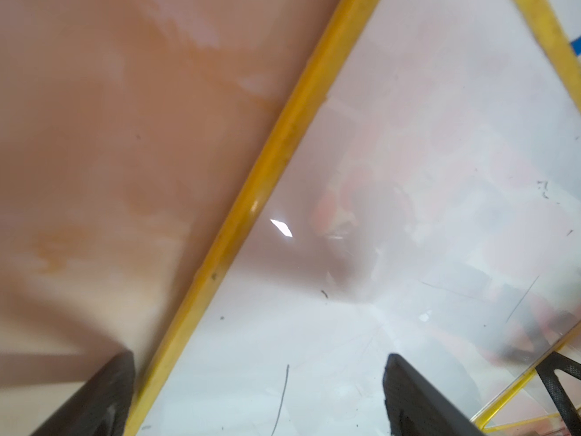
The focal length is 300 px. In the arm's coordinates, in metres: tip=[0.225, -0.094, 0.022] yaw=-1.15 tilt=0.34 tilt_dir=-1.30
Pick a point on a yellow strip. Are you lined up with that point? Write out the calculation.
Yellow strip: at (197, 302)
Going straight down, the gripper lands at: (248, 334)
Offset right in the image ≈ -0.015 m
Offset up in the image ≈ 0.022 m
Image right, in the arm's axes = (cos(yaw), sin(yaw)) = (cos(-1.15), sin(-1.15)) = (0.408, -0.913)
Image up, in the arm's axes = (-sin(yaw), cos(yaw)) = (0.913, 0.408)
Move = offset right × image right + offset up × image up = -0.015 × (0.408, -0.913) + 0.022 × (0.913, 0.408) = (0.014, 0.023) m
New position = tip + move = (0.225, -0.094) + (0.014, 0.023) = (0.239, -0.071) m
Length of the move = √(0.014² + 0.023²) = 0.027 m
Lined up (within 0.02 m)? 0.027 ≥ 0.02, so no
